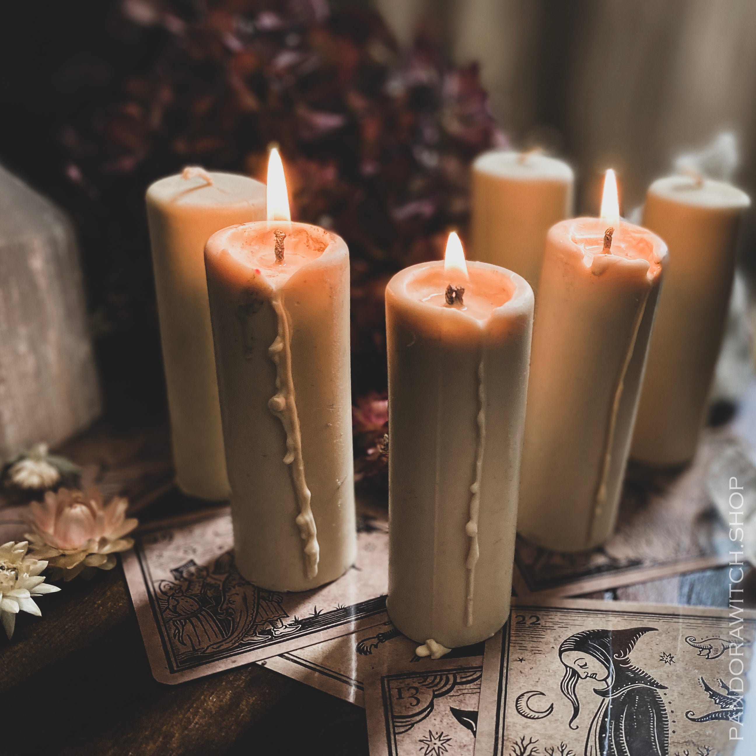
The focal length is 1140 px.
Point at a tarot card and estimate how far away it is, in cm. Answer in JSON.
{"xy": [234, 607], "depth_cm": 33.0}
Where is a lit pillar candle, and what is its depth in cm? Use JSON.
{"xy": [283, 392], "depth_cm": 30.5}
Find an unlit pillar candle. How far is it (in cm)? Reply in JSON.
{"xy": [190, 311], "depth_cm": 34.6}
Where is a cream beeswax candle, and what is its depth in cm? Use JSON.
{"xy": [455, 446], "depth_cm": 29.2}
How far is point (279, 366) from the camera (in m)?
0.301
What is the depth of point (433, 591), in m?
0.309
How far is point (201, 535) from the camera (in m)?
0.358
